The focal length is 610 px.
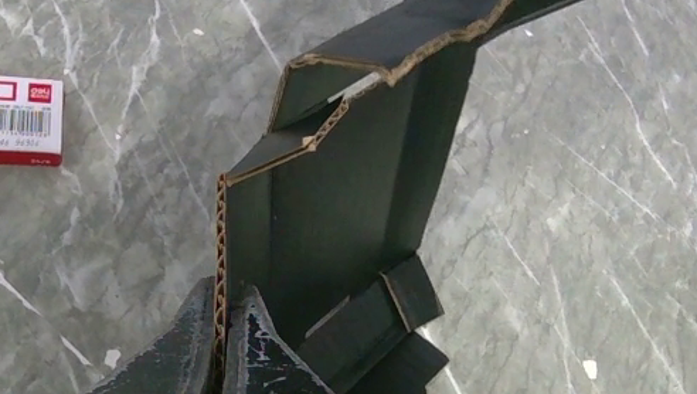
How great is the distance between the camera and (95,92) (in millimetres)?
289

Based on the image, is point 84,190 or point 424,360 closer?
point 84,190

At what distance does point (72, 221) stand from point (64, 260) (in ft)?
0.060

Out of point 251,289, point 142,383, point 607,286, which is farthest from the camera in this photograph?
point 607,286

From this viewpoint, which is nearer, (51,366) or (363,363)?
(51,366)

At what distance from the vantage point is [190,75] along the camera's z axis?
31.4 cm

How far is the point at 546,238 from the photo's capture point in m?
0.363

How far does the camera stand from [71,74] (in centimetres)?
28.7

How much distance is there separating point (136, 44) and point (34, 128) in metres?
0.078

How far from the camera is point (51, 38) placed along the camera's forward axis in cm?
29.1

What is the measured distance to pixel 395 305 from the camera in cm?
27.7

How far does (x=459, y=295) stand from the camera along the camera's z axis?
32.4 centimetres

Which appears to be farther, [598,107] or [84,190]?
[598,107]

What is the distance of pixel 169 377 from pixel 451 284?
0.254m

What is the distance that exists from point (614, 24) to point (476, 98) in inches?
5.96

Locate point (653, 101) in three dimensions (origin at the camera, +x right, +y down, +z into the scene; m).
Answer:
(0.204, -0.064, 0.450)

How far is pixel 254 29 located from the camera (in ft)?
1.124

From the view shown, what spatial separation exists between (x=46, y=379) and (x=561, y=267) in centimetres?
27.3

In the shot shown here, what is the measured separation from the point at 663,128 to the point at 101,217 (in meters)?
0.369

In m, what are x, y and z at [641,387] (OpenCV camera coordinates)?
(0.154, 0.102, 0.346)

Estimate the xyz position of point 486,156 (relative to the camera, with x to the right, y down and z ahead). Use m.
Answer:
(0.078, -0.023, 0.371)

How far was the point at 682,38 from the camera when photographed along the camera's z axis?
494 mm

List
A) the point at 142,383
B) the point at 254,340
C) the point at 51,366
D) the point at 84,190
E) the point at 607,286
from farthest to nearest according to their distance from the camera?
the point at 607,286
the point at 84,190
the point at 51,366
the point at 254,340
the point at 142,383
